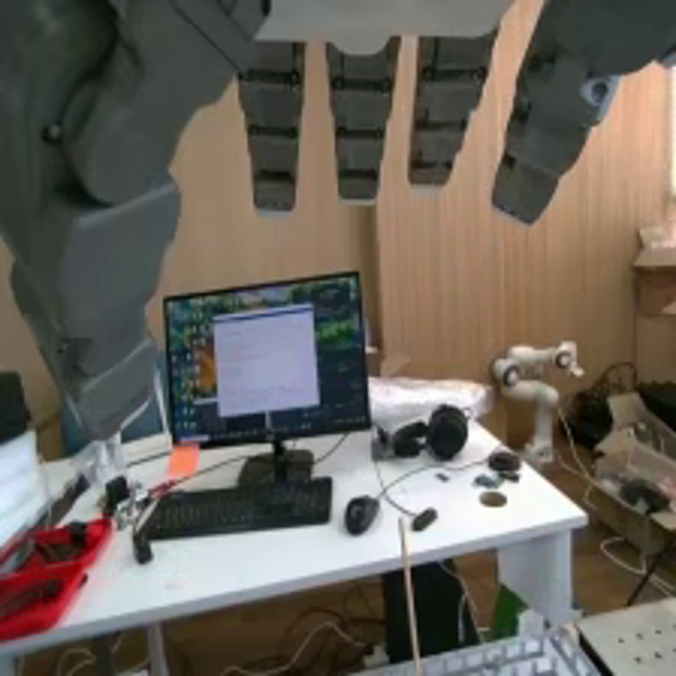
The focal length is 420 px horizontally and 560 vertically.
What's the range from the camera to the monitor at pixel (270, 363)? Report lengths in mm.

1118mm

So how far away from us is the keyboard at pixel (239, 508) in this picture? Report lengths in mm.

974mm

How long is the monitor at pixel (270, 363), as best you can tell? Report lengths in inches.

21.0in

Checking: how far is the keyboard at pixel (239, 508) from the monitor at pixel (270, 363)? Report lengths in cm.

29.3cm

